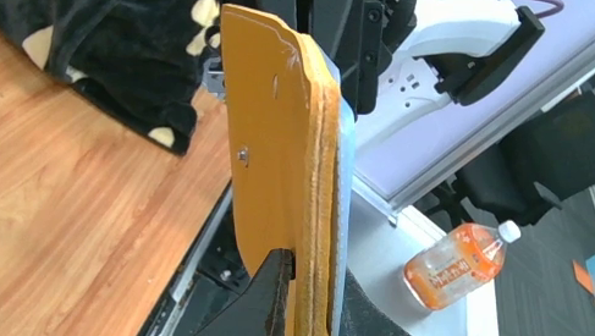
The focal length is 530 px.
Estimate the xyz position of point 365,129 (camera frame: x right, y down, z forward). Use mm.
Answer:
(77, -44, 595)

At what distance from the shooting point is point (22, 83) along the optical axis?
2.138 ft

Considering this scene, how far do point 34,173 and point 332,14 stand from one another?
50.0 cm

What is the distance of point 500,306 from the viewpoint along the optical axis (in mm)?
2692

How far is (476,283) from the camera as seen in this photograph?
81.7cm

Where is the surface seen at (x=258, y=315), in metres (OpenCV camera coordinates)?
(-0.007, 0.027, 0.095)

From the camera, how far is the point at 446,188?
8.798 ft

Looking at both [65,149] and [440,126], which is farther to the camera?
[440,126]

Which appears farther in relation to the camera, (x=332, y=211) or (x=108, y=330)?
(x=108, y=330)

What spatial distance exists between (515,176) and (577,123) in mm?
406

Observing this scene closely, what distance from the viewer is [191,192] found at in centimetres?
71.8

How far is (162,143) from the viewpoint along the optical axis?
2.400 ft

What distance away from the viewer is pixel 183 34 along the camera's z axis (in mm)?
670

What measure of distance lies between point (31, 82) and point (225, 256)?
32.1 centimetres

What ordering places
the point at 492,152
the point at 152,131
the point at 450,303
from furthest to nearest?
the point at 492,152, the point at 450,303, the point at 152,131

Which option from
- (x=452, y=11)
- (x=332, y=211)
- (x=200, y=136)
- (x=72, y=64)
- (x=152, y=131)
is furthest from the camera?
(x=200, y=136)

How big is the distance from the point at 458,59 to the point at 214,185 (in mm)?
377

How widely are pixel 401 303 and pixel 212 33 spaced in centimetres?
51.1

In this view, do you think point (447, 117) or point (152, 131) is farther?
point (447, 117)

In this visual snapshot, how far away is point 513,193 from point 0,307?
235.8cm

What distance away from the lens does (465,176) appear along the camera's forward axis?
233.2cm

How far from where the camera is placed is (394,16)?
0.369 m

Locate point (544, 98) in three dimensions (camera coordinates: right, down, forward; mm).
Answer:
(390, -110, 823)
